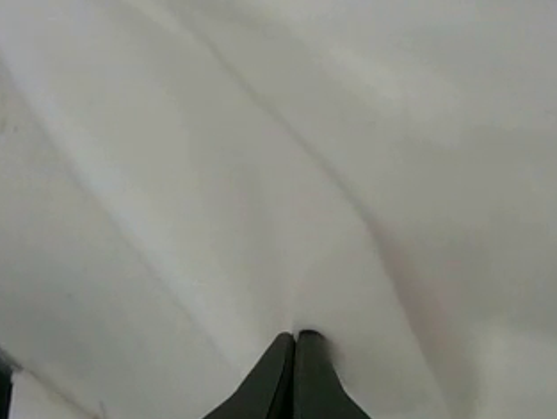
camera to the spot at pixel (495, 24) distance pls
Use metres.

0.222 m

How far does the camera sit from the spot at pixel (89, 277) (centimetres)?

35.9 cm

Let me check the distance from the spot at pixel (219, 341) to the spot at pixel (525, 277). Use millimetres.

137 mm

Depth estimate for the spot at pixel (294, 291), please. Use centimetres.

27.3 cm

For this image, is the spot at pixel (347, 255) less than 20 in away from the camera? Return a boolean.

true

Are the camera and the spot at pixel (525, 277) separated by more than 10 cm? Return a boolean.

true

